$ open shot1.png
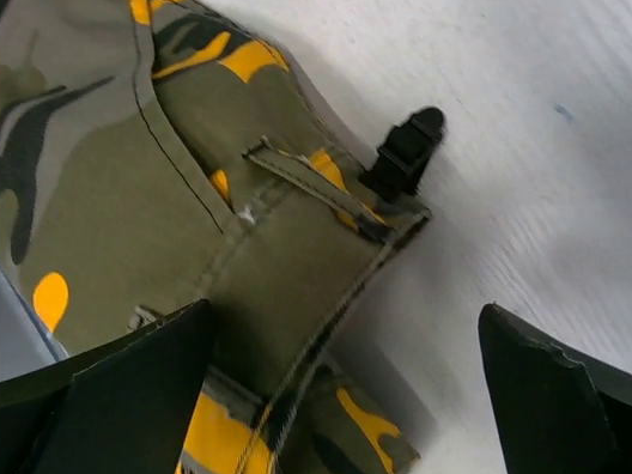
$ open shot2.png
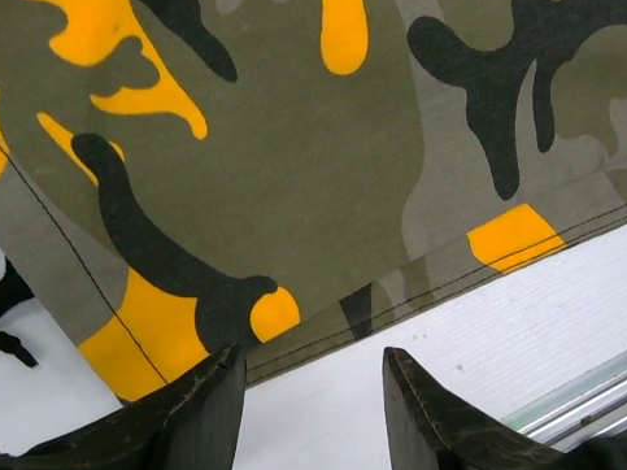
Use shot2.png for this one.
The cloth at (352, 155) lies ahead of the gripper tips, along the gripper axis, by 4 inches.
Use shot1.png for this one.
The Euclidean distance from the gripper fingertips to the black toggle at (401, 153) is 3 inches.
